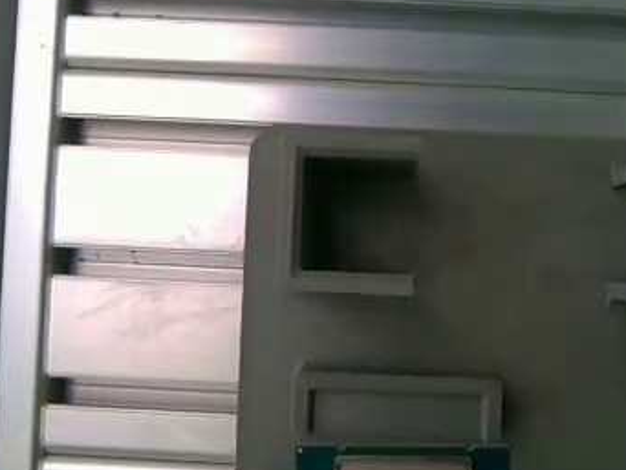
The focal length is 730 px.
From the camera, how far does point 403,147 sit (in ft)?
0.584

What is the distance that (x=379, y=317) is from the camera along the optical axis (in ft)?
0.699

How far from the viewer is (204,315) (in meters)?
0.224

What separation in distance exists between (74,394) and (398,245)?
110mm

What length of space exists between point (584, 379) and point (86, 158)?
16.4cm

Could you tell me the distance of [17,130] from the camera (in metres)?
0.229

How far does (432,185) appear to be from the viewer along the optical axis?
214 millimetres

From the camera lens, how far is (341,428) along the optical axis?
0.204 metres

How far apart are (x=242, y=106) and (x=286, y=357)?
77 millimetres

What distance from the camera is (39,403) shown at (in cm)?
22.7

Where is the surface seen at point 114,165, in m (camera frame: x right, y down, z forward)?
(-0.061, -0.021, 0.227)

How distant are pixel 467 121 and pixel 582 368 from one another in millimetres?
81

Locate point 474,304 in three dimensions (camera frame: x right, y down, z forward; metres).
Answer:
(0.048, 0.020, 0.212)

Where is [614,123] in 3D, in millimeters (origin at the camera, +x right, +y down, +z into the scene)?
(92, -34, 217)

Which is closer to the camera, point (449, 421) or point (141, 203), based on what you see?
point (449, 421)

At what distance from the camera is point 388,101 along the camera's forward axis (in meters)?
0.222

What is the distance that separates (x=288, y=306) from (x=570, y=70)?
0.112 meters

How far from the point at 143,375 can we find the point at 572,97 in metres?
0.156

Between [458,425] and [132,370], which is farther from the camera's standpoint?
[132,370]

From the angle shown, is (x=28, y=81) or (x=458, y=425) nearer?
(x=458, y=425)

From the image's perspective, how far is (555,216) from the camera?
211 mm
